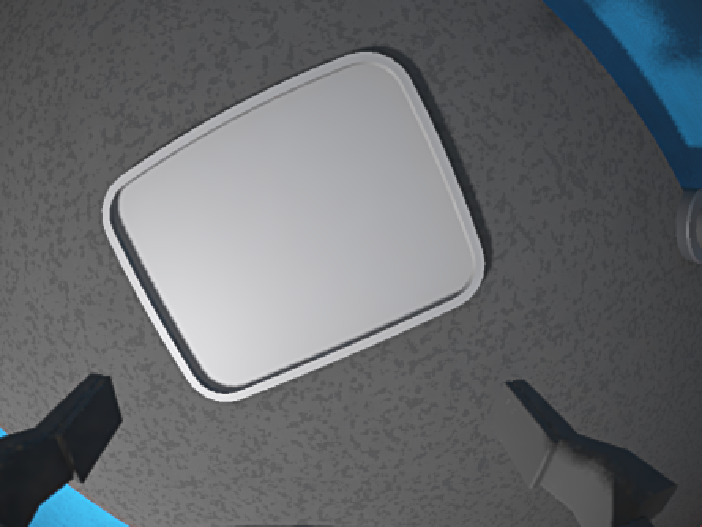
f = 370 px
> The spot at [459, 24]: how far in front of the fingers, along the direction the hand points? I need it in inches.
8.6 inches
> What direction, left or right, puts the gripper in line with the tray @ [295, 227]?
Left
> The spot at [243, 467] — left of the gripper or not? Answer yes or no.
Yes
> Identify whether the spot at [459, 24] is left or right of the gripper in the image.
Right
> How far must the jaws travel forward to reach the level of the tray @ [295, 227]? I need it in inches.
8.3 inches
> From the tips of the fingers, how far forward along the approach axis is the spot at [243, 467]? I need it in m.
0.203 metres
